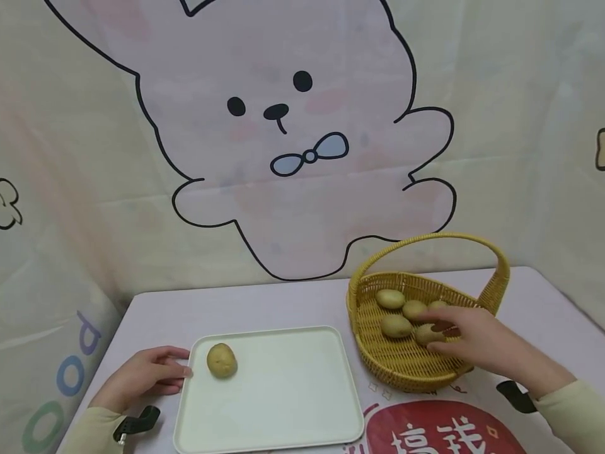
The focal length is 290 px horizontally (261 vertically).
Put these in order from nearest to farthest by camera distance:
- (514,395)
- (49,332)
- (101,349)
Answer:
1. (514,395)
2. (49,332)
3. (101,349)

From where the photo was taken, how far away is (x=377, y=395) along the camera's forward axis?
0.512 metres

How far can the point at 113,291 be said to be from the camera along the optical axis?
712 mm

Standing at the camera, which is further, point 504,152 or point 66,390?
point 504,152

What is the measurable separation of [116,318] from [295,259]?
47.5 cm

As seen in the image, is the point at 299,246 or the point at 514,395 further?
the point at 299,246

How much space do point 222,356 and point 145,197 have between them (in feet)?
1.285

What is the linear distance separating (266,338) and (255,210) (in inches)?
11.85

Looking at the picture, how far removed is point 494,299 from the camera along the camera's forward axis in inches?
21.08

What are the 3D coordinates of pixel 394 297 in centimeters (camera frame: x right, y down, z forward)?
(19.6, 16.8, 64.9)

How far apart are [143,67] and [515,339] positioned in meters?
0.709

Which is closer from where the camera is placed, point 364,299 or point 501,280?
point 501,280

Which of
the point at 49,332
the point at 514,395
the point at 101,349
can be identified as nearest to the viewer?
the point at 514,395

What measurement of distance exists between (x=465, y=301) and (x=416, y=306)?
0.091 metres

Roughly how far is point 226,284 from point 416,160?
0.551 metres

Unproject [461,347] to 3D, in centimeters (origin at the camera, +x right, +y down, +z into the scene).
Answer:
(22.2, 18.6, 42.8)

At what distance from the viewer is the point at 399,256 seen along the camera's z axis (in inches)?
29.42

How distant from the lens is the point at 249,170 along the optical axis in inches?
23.60

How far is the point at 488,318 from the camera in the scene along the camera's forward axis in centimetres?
42.2

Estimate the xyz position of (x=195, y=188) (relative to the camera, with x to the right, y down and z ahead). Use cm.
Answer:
(-22.7, -9.1, 60.5)

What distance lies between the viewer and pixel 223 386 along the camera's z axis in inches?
20.41

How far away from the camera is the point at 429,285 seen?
0.643 meters

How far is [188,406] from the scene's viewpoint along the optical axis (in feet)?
1.601
